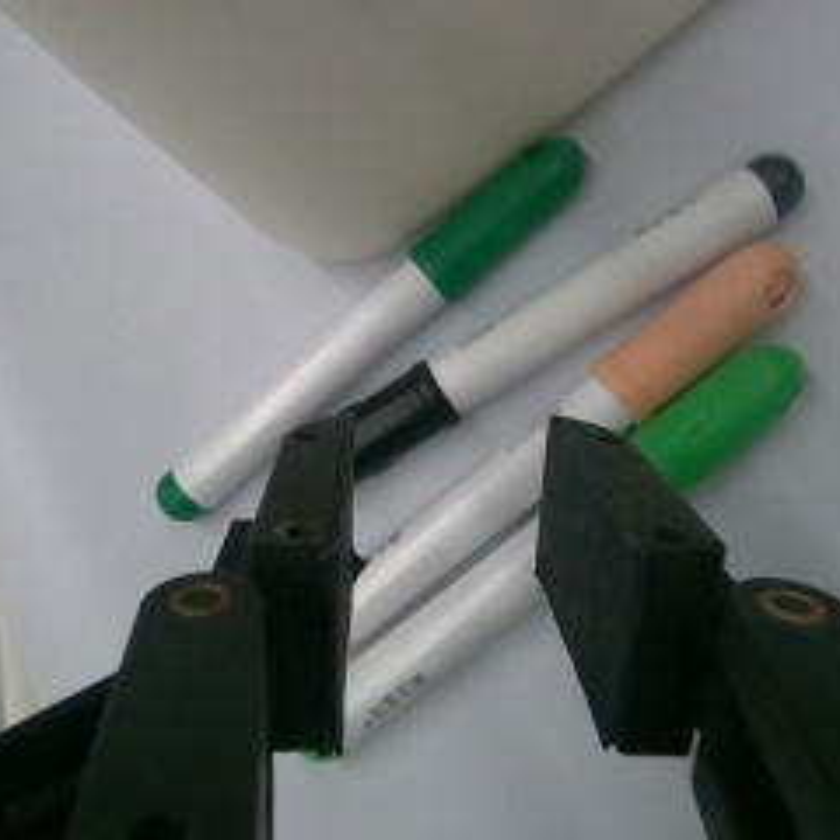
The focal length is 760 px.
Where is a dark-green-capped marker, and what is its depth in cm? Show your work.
Location: (519, 197)
Opposite edges: (165, 513), (576, 147)
Apparent span = √((576 − 165)² + (513 − 147)²) = 550 px
Real span ≈ 13.5 cm
Distance from the camera = focal length × real span ÷ apparent span = 760 × 13.5 ÷ 550 = 18.7 cm
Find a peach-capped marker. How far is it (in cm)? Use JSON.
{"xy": [743, 292], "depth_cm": 15.7}
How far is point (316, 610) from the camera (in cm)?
7.6
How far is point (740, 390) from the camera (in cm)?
15.5
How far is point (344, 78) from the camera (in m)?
0.131
